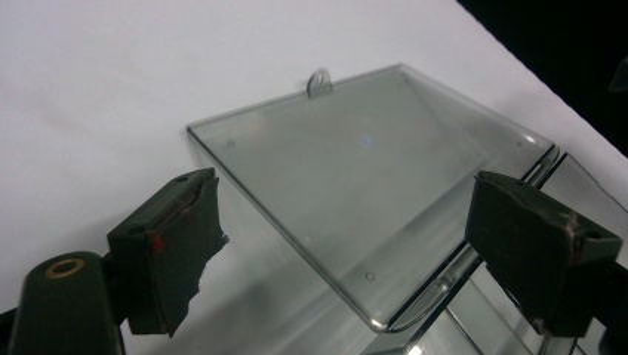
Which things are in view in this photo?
In view are a clear plastic compartment box with its lid open, a white surface beneath it, and the dark fingers of a gripper.

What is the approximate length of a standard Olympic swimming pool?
Fifty metres.

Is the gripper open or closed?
The gripper is open.

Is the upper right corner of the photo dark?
Yes, it is dark.

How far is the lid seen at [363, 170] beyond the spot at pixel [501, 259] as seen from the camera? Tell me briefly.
10.5 centimeters behind.

